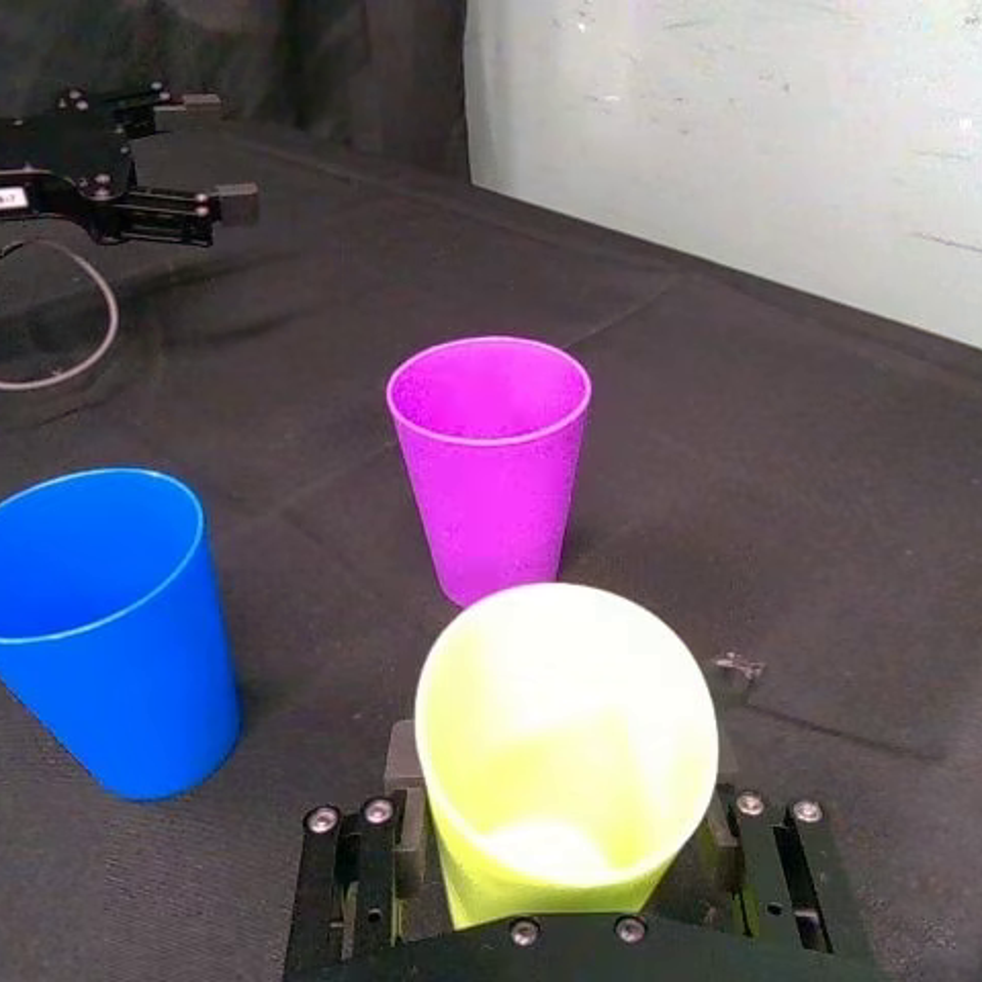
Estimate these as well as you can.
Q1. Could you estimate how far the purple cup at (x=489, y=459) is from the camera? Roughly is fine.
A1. 23 cm

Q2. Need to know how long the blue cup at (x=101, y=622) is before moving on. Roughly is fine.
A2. 9 cm

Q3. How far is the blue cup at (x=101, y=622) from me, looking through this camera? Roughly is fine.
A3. 18 cm

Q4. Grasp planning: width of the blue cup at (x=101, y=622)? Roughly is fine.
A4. 6 cm

